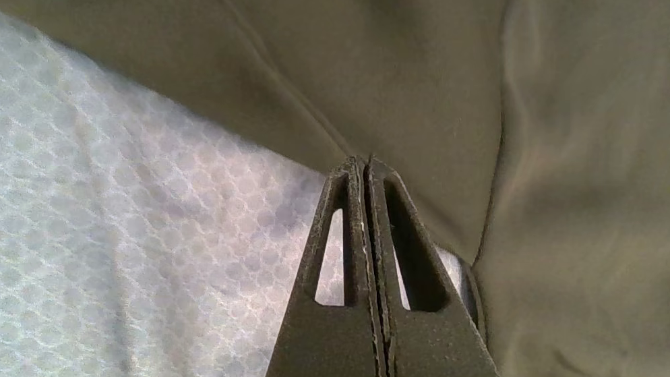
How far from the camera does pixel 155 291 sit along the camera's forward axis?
138 millimetres

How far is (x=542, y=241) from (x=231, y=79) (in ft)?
0.60

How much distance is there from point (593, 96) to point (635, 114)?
0.169ft

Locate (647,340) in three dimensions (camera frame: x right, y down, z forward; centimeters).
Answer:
(22.8, 11.1, 32.3)

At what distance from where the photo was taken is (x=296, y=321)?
0.08m

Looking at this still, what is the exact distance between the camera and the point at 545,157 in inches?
9.40

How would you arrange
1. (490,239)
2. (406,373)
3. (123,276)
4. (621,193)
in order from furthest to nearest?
(621,193), (490,239), (123,276), (406,373)

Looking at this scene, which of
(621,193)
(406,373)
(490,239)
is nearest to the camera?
(406,373)

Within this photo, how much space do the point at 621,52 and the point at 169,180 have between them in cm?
28.0

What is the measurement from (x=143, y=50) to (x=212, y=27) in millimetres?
24

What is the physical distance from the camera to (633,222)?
0.30 metres

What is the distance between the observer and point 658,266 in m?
0.33

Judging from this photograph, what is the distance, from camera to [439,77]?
0.19 metres

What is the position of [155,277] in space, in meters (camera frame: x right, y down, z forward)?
(-0.058, 0.029, 0.139)

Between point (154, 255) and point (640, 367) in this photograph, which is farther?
point (640, 367)

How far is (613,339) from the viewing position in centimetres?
28.8

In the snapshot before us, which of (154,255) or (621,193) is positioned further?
(621,193)

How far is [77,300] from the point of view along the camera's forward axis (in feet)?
0.50

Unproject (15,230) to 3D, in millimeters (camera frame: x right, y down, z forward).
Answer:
(-112, 15, 149)

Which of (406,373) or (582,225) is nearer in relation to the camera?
(406,373)

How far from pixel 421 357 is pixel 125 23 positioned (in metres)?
0.13

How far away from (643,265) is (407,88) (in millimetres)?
251

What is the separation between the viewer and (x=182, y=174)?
15.5cm
